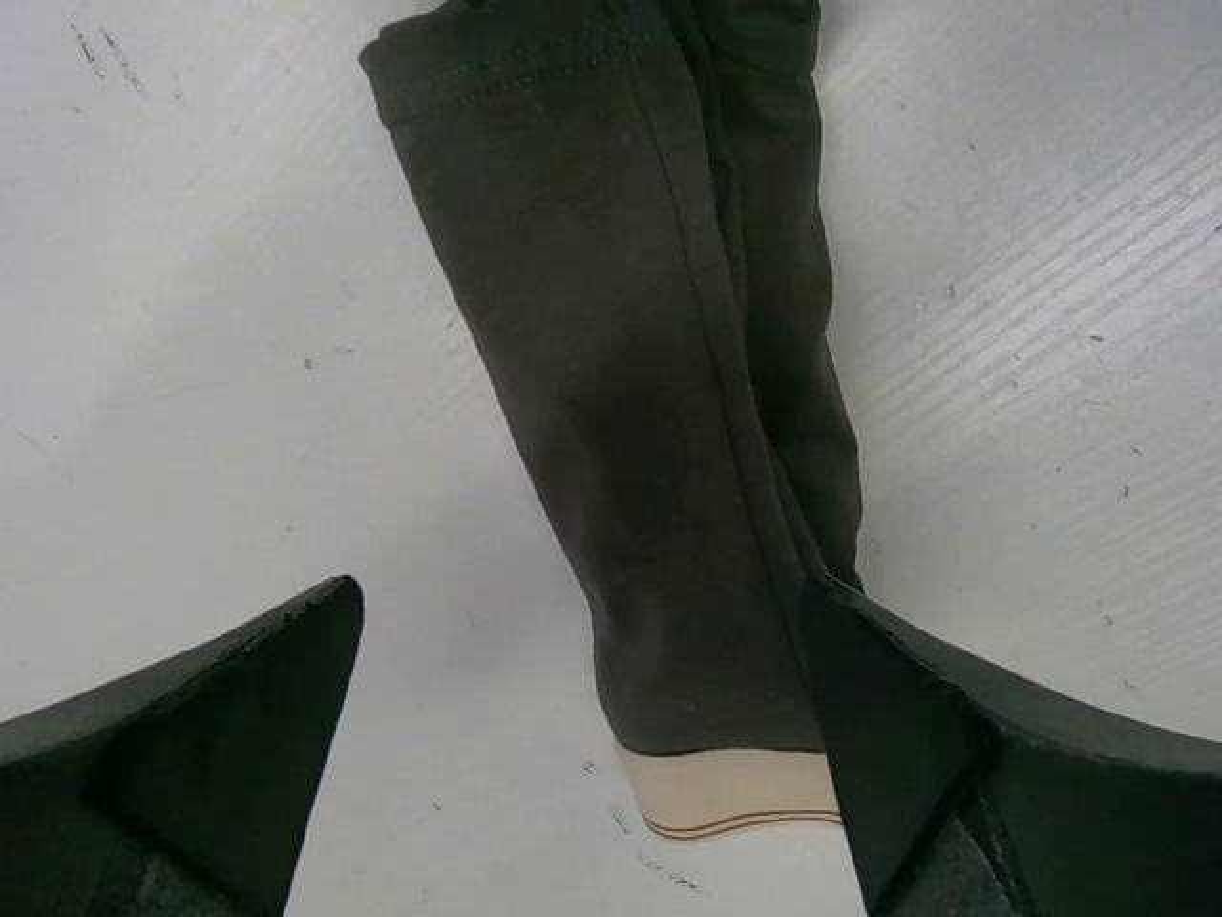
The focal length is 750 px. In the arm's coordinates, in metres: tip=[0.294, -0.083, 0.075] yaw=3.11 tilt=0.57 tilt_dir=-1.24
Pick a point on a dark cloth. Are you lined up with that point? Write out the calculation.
Dark cloth: at (608, 157)
Where the gripper would land: (615, 530)
Error right in the image ≈ -0.003 m
Error up in the image ≈ 0.083 m
Image right, in the arm's axes = (cos(yaw), sin(yaw)) = (cos(3.11), sin(3.11)) = (-1.000, 0.032)
Image up, in the arm's axes = (-sin(yaw), cos(yaw)) = (-0.032, -1.000)
Move = error right · image right + error up · image up = -0.003 · (-1.000, 0.032) + 0.083 · (-0.032, -1.000) = (0.000, -0.083) m
Target = tip + move = (0.294, -0.083) + (0.000, -0.083) = (0.294, -0.166) m
Length of the move = √(0.000² + (-0.083)²) = 0.083 m
Lined up (within 0.02 m)? 0.083 ≥ 0.02, so no
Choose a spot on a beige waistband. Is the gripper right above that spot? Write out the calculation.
Beige waistband: at (701, 793)
Where the gripper would land: (615, 530)
Error right in the image ≈ 0.023 m
Error up in the image ≈ -0.076 m
Image right, in the arm's axes = (cos(yaw), sin(yaw)) = (cos(3.11), sin(3.11)) = (-1.000, 0.032)
Image up, in the arm's axes = (-sin(yaw), cos(yaw)) = (-0.032, -1.000)
Move = error right · image right + error up · image up = 0.023 · (-1.000, 0.032) + (-0.076) · (-0.032, -1.000) = (-0.021, 0.077) m
Target = tip + move = (0.294, -0.083) + (-0.021, 0.077) = (0.273, -0.006) m
Length of the move = √((-0.021)² + 0.077²) = 0.080 m
Lined up (within 0.02 m)? 0.080 ≥ 0.02, so no
